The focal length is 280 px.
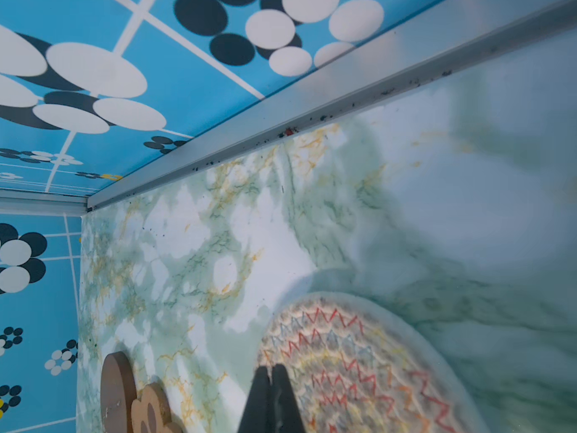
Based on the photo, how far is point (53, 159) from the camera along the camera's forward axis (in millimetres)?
333

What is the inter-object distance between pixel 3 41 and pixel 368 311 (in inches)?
9.13

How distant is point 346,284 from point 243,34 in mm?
132

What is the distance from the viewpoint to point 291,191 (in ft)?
0.500

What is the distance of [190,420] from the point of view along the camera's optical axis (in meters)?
0.206

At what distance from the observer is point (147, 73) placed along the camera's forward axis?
179 millimetres

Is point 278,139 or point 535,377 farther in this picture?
point 278,139

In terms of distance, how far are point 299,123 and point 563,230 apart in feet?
0.381

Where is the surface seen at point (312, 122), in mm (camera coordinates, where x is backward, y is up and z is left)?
(-155, 47, -12)

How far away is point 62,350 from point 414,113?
0.734 meters

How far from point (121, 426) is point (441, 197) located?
0.356 meters

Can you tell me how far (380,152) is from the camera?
121 mm

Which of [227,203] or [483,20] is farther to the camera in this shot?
[227,203]

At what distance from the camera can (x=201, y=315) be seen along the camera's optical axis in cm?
20.1

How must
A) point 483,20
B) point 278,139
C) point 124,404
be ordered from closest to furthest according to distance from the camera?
point 483,20
point 278,139
point 124,404

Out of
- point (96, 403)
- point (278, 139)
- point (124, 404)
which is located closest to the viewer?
point (278, 139)

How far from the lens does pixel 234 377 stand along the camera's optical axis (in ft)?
0.565

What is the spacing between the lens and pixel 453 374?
0.314ft

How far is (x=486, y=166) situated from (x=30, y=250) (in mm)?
724

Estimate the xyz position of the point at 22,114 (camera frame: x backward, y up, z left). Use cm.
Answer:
(-22.2, 8.2, 23.1)

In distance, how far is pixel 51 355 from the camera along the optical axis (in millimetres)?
526

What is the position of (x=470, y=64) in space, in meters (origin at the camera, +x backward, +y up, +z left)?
(-0.104, 0.048, -0.061)

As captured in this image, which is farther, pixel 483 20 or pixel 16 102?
pixel 16 102
